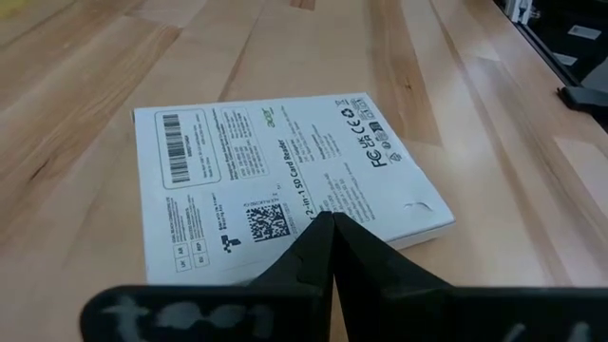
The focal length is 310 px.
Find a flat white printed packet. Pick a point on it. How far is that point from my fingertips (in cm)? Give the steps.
Where the fingertips would meet: at (334, 227), depth ~ 11.0 cm
Flat white printed packet: at (286, 171), depth ~ 12.1 cm
Ahead = object depth - fingertip depth = 12.1 - 11.0 = 1.1 cm
Right of the fingertips ~ -1.8 cm
Down from the fingertips ~ -2.0 cm
Distance = sqrt(ahead**2 + right**2 + down**2) = sqrt(1.1**2 + (-1.8)**2 + (-2.0)**2) = 2.9 cm
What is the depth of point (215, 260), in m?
0.096
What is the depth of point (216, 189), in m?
0.110
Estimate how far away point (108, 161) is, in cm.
11.5
